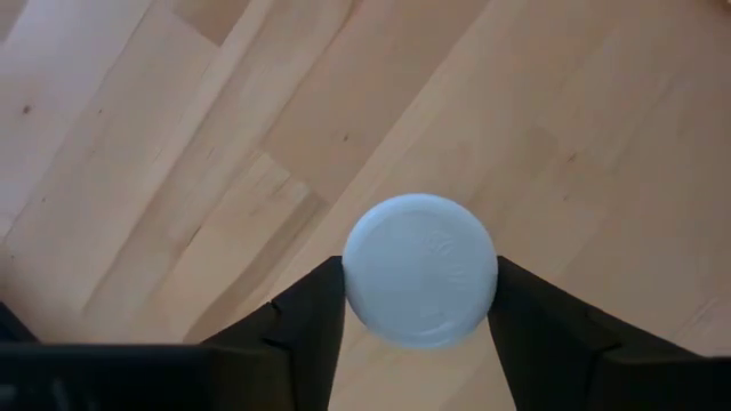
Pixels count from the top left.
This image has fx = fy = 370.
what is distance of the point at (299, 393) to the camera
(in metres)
approximately 0.065 m
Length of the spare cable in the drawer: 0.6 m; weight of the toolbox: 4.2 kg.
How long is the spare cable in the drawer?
0.6 m
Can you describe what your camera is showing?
A round white object, like a lid or a tub seen from above, sits between two black gripper fingers over a light wooden surface.
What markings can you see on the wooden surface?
It has wood grain and a few small dark knots.
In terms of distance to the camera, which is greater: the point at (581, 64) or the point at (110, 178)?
the point at (110, 178)
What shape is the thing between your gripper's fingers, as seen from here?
It looks round, like a disc.
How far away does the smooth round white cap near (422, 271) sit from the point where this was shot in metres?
approximately 0.093 m
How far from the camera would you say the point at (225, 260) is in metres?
approximately 0.181 m
